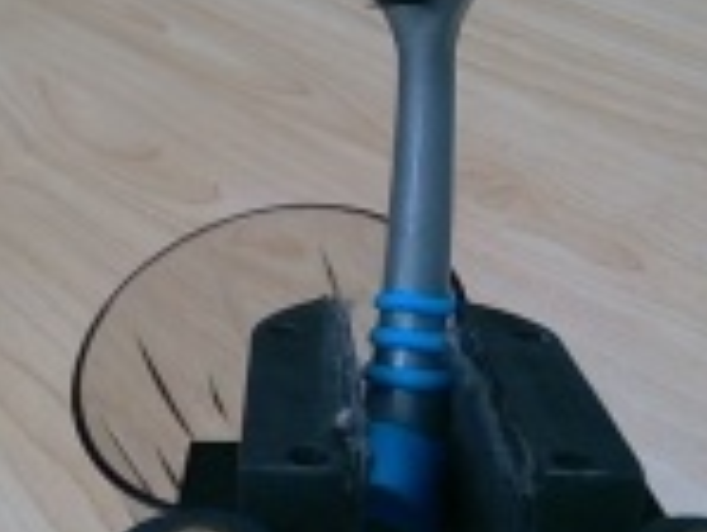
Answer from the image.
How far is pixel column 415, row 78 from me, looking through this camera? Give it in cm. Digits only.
10.0
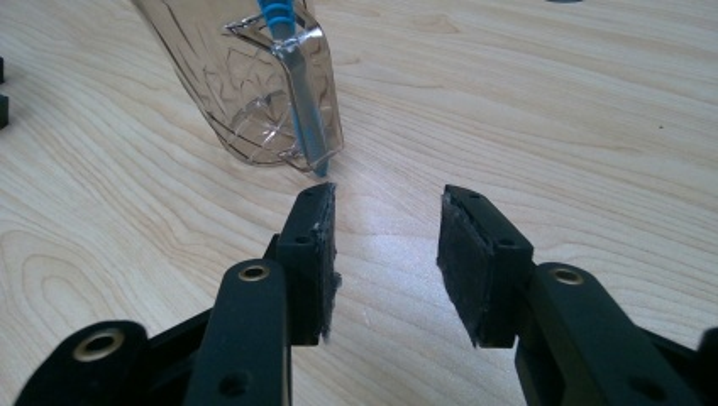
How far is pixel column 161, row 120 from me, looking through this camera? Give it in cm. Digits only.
25.2
